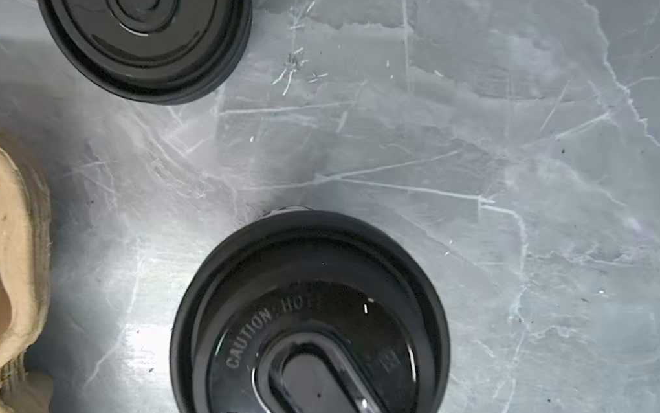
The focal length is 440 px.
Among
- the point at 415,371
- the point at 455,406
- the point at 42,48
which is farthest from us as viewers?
the point at 455,406

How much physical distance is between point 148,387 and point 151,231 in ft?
0.292

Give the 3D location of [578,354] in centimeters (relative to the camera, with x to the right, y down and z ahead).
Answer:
(14.4, 8.3, 27.5)

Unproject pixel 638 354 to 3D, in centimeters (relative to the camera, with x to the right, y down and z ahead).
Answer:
(17.9, 8.3, 27.9)

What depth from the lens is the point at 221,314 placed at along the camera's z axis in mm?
119

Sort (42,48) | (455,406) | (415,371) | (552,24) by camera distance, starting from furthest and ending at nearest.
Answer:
(455,406) → (552,24) → (42,48) → (415,371)

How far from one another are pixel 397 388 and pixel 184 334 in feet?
0.217

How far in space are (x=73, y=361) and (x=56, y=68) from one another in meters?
0.155

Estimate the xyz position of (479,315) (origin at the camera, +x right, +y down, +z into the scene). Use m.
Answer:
(0.084, 0.060, 0.264)

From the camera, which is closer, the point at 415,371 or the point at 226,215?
the point at 415,371

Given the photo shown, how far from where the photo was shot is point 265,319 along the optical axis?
121 mm

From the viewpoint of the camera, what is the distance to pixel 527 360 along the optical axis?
0.271 metres

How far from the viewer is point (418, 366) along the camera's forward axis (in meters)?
0.128

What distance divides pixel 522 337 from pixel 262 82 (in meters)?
0.203

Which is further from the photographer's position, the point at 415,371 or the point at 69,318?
the point at 69,318

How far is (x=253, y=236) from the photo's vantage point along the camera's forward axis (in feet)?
0.427

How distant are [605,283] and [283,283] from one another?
22.7 cm

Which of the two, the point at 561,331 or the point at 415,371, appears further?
the point at 561,331

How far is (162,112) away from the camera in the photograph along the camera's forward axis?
22.5 cm

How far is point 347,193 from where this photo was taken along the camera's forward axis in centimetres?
24.4

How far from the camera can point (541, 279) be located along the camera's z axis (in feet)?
0.870

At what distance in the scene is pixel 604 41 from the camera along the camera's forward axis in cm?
25.1

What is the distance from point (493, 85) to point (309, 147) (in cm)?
10.2
